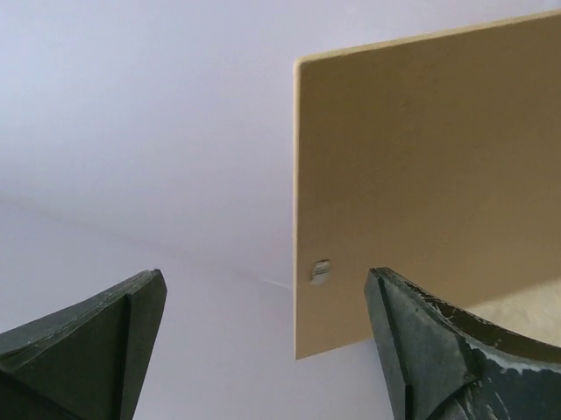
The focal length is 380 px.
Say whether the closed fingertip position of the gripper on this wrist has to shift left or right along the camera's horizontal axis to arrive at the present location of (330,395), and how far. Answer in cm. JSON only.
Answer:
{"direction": "right", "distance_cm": 8.0}

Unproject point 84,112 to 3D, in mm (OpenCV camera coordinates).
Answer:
(-295, -147, 570)

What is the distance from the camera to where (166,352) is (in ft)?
1.578

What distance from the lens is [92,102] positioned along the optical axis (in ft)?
1.854

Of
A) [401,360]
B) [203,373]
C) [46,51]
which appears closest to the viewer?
[401,360]

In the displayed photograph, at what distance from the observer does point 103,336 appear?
0.326 ft

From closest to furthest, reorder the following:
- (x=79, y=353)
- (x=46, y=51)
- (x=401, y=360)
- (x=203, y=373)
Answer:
(x=79, y=353), (x=401, y=360), (x=203, y=373), (x=46, y=51)

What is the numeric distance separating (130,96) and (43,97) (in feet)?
0.414

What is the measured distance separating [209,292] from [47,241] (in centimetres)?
26.5

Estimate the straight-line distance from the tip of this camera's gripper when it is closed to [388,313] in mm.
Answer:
48

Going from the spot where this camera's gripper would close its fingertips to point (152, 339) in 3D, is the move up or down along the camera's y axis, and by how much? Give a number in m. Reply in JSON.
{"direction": "down", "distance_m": 0.020}

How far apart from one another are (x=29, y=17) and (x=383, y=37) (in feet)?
1.676

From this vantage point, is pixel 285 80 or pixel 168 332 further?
pixel 285 80

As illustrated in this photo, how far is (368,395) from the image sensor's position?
585 mm

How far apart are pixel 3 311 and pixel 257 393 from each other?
1.067ft

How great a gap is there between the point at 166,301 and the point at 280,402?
0.221 metres

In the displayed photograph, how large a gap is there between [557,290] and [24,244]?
0.740 metres

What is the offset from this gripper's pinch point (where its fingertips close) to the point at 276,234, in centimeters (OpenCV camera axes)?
(-0.2, 2.1, 56.3)

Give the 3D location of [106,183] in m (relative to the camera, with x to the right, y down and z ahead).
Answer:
(-0.285, -0.044, 0.620)

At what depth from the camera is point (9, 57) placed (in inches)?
21.23

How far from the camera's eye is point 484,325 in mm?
87

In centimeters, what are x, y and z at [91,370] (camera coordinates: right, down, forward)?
(-4.7, 4.0, 9.3)

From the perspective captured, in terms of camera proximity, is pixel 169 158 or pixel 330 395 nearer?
pixel 330 395

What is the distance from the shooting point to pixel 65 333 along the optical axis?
0.083 metres

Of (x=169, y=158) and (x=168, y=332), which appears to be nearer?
(x=168, y=332)

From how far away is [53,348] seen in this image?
0.256 feet

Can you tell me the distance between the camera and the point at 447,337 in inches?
3.24
